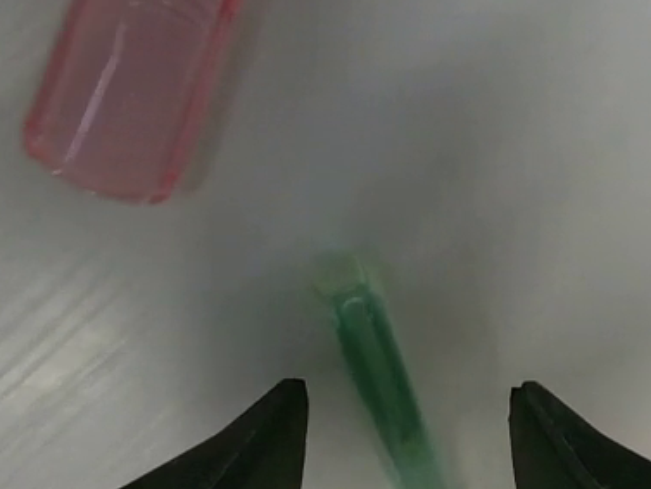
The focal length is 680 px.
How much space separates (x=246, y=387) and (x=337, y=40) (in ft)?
0.247

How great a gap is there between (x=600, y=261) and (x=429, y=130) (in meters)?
0.053

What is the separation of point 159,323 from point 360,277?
0.140 ft

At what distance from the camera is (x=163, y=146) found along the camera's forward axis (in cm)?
13.1

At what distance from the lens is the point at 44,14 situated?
0.423 feet

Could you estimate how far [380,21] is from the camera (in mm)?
137

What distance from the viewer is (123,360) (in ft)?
0.479

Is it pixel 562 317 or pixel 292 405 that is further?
pixel 562 317

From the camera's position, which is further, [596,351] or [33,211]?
[596,351]

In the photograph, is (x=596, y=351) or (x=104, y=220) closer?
(x=104, y=220)

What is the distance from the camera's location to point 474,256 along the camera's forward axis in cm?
15.1

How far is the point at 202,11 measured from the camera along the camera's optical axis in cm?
12.7

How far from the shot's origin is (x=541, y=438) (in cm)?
10.3

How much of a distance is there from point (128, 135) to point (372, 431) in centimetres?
8.3

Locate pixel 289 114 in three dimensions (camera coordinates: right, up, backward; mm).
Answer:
(-7, 25, -139)

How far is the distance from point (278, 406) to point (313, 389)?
0.030 m

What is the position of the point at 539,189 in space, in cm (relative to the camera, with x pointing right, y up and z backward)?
(4.8, 1.3, -15.0)

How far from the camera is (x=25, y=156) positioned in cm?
13.4

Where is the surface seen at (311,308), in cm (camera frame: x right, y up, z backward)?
(-0.3, -1.4, -14.9)

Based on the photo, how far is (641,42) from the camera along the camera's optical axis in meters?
0.145

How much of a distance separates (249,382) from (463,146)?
0.069 meters
